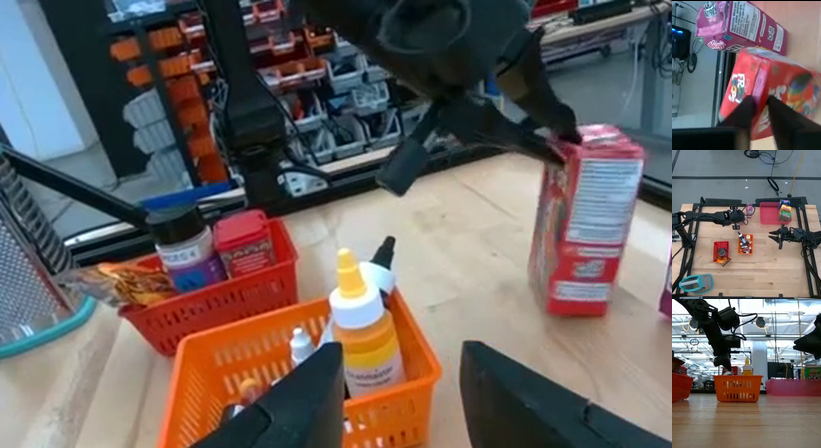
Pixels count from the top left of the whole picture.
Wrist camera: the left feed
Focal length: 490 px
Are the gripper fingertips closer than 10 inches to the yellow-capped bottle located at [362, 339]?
Yes
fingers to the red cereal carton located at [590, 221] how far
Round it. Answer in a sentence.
The gap from the gripper tips to the red cereal carton located at [590, 221] is around 10 inches.
